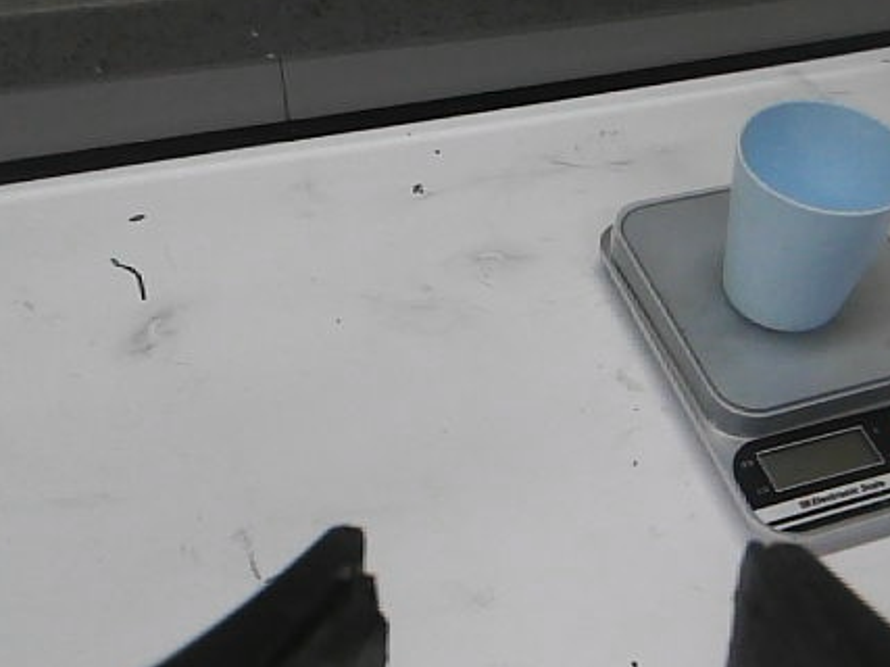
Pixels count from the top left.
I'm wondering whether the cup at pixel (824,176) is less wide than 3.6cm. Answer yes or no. No.
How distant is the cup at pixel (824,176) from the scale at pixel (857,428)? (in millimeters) Roughly 114mm in a straight line.
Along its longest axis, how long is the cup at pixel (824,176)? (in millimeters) About 100mm, I think.
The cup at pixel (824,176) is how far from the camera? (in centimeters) The cup at pixel (824,176) sits about 45.9cm away.
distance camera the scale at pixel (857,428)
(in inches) About 18.1in.
